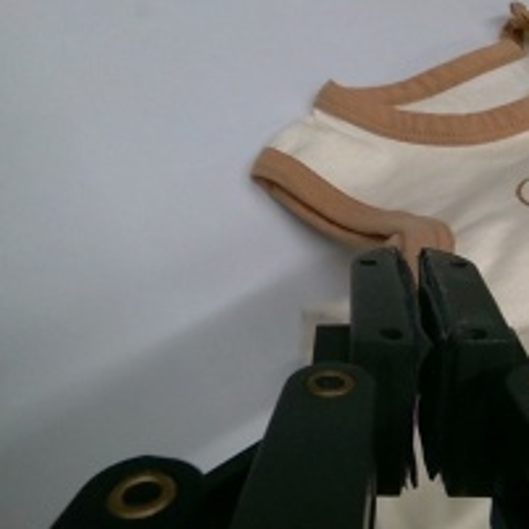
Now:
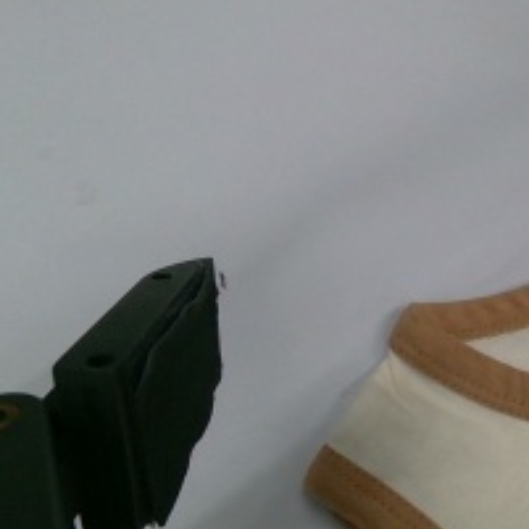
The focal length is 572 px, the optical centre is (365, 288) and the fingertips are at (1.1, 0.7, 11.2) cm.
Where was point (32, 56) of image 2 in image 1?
out of view
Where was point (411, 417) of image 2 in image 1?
[325, 137]
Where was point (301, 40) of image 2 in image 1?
out of view
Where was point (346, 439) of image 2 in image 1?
[281, 146]
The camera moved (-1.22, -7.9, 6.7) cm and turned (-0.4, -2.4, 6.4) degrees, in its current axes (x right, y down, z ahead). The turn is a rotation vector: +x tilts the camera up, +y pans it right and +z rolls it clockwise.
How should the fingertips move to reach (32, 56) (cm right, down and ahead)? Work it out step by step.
Match in image 1: out of view, so can't triangulate
Depth ≈ 18.8 cm
Right of the camera ≈ -11.1 cm
Down from the camera ≈ -7.7 cm
Offset = (right, down, depth) - fingertips = (-11.1, -7.7, 18.8) - (1.1, 0.7, 11.2) = (-12.2, -8.4, 7.6) cm
Would closing now pinch that exact spot? no
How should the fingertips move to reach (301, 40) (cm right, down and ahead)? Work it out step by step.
Match in image 1: out of view, so can't triangulate
Depth ≈ 20.6 cm
Right of the camera = (x - centre x) · depth / focal length = (301 - 365) · 20.6 / 572 = -2.3 cm
Down from the camera = (y - centre y) · depth / focal length = (40 - 288) · 20.6 / 572 = -8.9 cm
Offset = (right, down, depth) - fingertips = (-2.3, -8.9, 20.6) - (1.1, 0.7, 11.2) = (-3.4, -9.6, 9.4) cm
Would closing now pinch that exact spot? no
